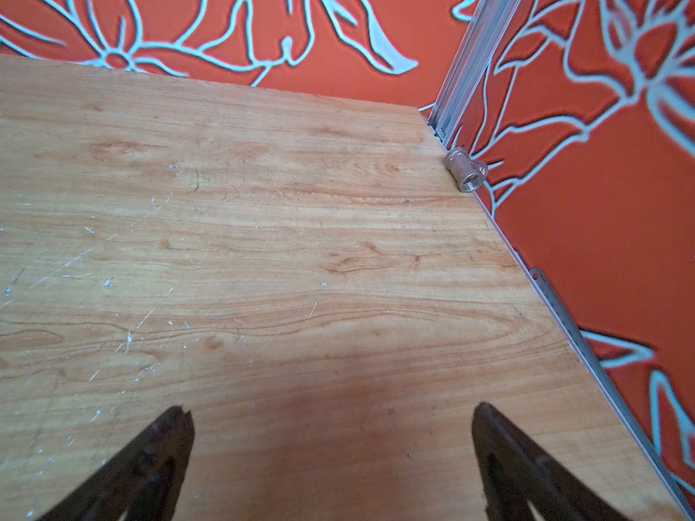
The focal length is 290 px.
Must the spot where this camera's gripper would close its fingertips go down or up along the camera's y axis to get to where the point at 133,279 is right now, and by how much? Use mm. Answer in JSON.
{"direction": "up", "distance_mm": 37}

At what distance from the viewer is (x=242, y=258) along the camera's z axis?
21.4cm

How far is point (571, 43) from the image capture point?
0.30 metres

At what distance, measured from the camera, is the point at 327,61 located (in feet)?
1.39

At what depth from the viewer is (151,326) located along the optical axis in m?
0.17

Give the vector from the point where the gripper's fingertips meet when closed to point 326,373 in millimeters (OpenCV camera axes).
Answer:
(-8, 16, 84)

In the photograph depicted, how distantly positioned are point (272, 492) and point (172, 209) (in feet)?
0.65

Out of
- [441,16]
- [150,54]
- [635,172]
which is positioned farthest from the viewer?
[441,16]

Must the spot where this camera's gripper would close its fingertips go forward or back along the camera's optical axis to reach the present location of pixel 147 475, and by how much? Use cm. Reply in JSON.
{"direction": "back", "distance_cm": 2.4}

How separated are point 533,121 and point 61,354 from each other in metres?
0.45

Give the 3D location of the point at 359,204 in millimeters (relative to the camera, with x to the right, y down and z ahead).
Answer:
(10, -51, 285)

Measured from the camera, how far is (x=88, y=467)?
0.414 ft

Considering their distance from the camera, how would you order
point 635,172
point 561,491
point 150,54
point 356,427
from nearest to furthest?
point 561,491 < point 356,427 < point 635,172 < point 150,54

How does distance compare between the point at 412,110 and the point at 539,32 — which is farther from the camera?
the point at 412,110

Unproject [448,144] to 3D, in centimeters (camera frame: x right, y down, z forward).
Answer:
(15.6, -16.9, 46.2)

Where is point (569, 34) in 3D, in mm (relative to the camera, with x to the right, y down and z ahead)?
(221, -211, 302)

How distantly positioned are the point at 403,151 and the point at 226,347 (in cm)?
29.9

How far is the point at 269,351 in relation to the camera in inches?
7.03

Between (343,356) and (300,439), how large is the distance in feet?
0.17

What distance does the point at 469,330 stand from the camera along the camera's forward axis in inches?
8.97

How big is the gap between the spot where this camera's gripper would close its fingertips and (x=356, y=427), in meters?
0.08

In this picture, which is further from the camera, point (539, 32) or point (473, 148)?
point (473, 148)

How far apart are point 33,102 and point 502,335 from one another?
472 mm

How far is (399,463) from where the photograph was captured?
16.1 cm

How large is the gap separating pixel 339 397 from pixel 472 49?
0.47 metres

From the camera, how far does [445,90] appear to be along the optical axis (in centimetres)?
47.6

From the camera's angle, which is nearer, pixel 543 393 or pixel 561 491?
pixel 561 491
